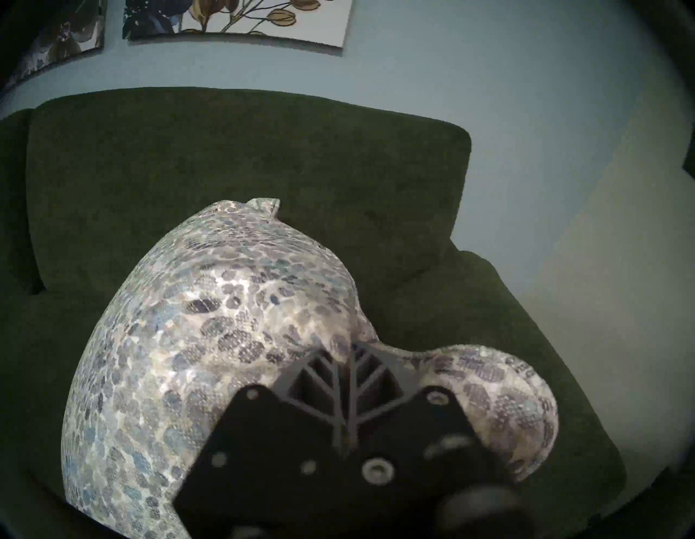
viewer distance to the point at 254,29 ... 55.6 cm
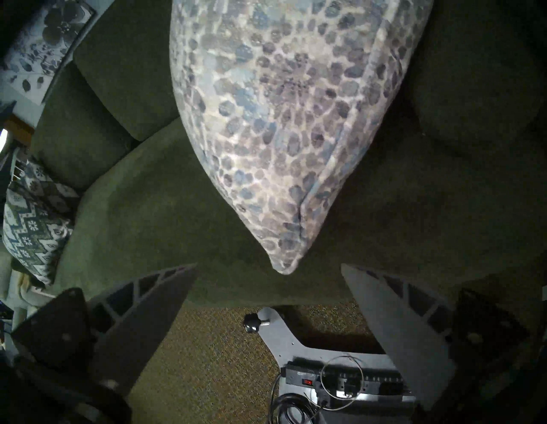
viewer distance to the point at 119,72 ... 55.6 cm
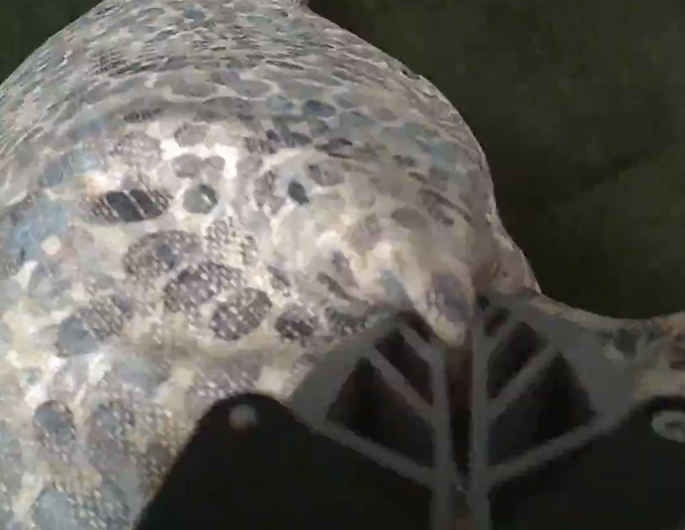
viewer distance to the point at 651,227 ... 38.8 cm
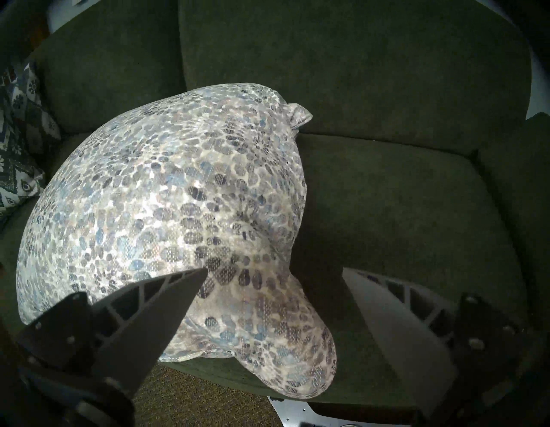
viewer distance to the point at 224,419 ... 60.0 cm
